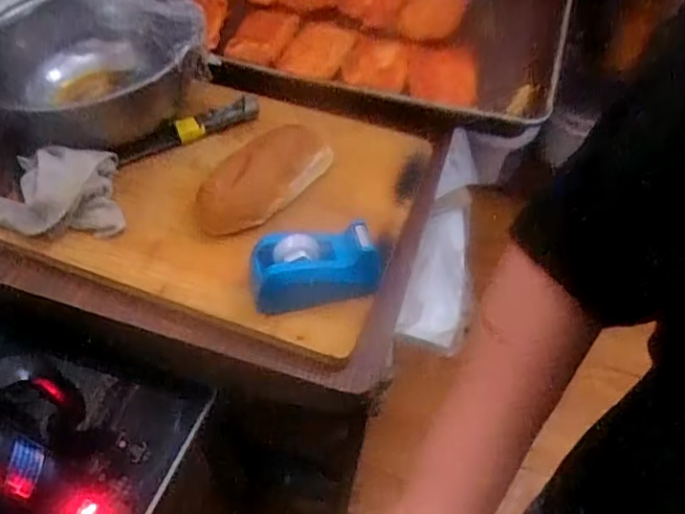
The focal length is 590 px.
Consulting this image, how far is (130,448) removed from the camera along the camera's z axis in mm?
569

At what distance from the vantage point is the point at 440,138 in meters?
0.704

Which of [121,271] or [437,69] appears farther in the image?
[437,69]

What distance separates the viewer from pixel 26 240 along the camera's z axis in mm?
558

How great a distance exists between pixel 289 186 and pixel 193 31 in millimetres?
196

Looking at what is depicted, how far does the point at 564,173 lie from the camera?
1.237 feet

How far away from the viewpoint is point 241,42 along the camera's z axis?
74.8 cm

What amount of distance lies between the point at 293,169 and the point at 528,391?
12.87 inches

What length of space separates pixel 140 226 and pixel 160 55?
0.216 meters

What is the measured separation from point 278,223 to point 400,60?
12.86 inches

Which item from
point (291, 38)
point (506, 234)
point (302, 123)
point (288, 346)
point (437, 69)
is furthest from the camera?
point (506, 234)

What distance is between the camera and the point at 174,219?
583mm

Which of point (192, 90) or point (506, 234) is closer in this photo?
point (192, 90)

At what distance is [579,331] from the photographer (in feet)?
1.209

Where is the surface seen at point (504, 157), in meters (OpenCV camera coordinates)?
(0.403, -0.248, 1.497)

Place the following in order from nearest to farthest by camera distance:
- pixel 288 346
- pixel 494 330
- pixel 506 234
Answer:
pixel 494 330, pixel 288 346, pixel 506 234

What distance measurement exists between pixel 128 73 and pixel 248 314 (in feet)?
1.256

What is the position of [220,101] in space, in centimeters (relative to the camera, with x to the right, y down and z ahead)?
(-13.5, -17.1, 64.9)

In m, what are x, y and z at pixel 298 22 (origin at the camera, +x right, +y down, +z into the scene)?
(-0.059, -0.314, 0.794)

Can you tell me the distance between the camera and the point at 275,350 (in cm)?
52.0

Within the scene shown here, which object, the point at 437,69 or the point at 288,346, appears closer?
the point at 288,346

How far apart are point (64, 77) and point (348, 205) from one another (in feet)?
1.218

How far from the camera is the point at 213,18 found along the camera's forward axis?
2.647 feet
